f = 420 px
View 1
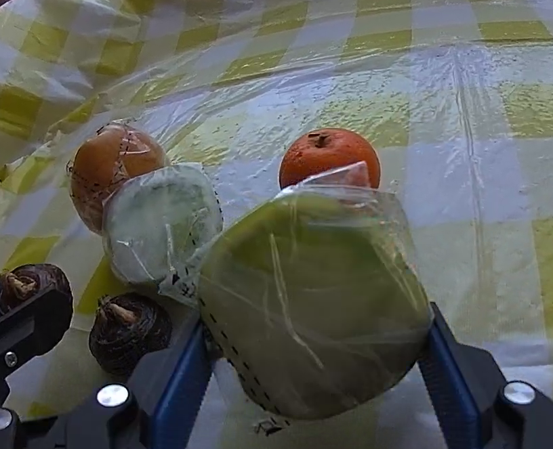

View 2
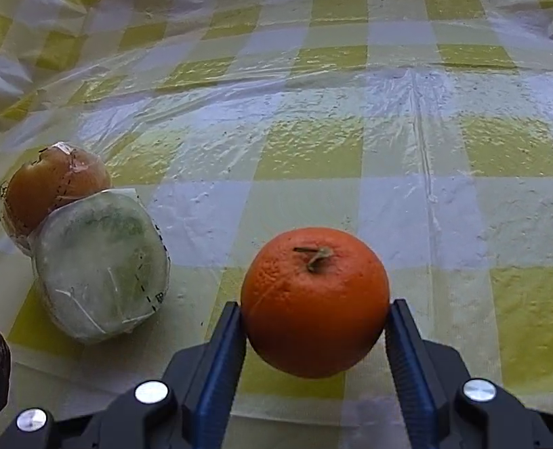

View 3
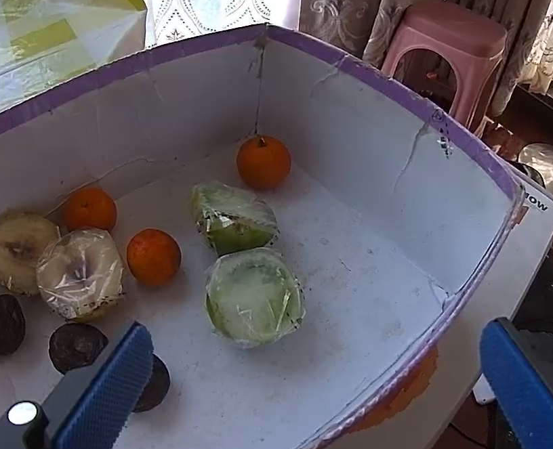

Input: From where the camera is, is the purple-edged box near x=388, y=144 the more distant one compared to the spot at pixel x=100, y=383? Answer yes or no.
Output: yes
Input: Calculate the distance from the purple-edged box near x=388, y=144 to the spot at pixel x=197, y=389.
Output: 209 millimetres
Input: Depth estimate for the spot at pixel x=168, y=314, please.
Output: 270 millimetres
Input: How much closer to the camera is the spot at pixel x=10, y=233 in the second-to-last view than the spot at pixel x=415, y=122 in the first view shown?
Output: 46 millimetres
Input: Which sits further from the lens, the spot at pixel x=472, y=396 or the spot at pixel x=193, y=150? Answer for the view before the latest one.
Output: the spot at pixel x=193, y=150
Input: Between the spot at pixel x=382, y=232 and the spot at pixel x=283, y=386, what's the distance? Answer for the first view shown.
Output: 46 millimetres
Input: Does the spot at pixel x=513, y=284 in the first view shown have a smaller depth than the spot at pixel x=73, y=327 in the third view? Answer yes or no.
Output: yes
